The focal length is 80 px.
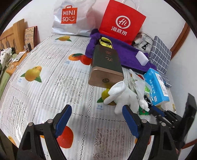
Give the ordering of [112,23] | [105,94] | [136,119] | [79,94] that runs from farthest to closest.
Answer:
[112,23] > [105,94] > [79,94] > [136,119]

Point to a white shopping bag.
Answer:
[72, 17]

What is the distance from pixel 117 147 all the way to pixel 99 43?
0.377 m

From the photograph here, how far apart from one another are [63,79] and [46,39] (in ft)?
0.958

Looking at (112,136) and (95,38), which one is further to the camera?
(95,38)

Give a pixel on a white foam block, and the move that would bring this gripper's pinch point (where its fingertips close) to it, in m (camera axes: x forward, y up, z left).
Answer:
[141, 59], offset (0.221, 0.182, -0.248)

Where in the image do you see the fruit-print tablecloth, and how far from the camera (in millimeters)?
[51, 69], 195 millimeters

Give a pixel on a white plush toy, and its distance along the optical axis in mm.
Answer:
(122, 97), 185 mm

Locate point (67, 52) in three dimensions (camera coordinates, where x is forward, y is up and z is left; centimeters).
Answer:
(25.3, 12.7, 11.4)

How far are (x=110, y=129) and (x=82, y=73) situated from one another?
0.553 ft

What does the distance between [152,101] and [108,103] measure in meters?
0.201

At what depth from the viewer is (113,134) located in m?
0.149

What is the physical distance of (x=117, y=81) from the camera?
188 millimetres

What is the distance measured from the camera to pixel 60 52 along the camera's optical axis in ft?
0.796

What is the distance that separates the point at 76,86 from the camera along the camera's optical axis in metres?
0.190

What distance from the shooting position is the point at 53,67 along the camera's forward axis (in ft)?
0.652

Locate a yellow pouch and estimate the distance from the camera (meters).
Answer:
(104, 42), 0.330 meters

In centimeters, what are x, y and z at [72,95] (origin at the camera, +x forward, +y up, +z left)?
(17.4, -2.4, 6.1)

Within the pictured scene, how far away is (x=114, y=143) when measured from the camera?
0.450 feet

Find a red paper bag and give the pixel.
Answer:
(122, 21)

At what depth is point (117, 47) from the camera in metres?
0.379

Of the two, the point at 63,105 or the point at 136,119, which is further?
the point at 63,105

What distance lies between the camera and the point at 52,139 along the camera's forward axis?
4.5 cm
